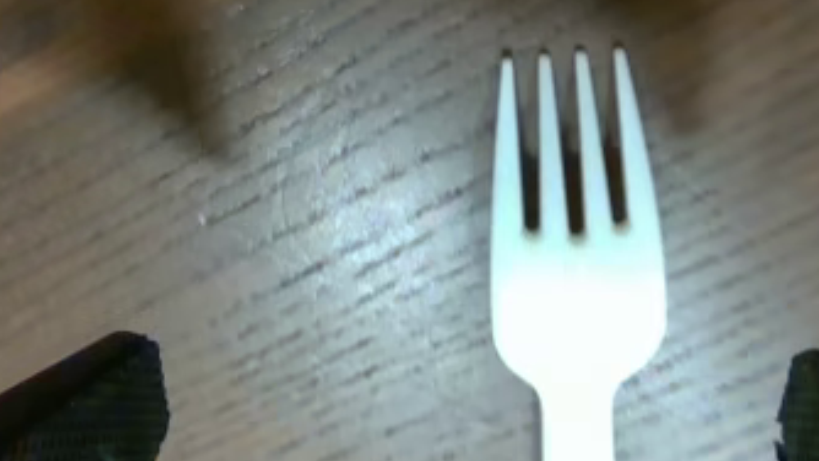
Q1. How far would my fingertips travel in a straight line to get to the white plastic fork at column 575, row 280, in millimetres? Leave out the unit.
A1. 28

